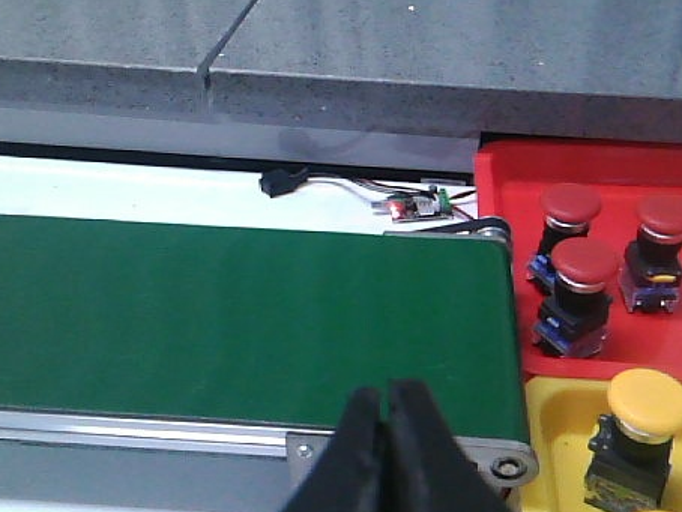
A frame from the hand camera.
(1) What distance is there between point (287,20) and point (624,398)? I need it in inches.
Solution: 18.3
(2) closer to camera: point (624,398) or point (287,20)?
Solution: point (624,398)
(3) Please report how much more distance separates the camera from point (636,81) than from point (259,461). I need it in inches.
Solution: 7.8
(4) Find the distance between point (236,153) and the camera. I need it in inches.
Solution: 25.4
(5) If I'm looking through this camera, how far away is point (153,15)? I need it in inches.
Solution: 26.5
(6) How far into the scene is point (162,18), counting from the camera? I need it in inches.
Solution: 26.2
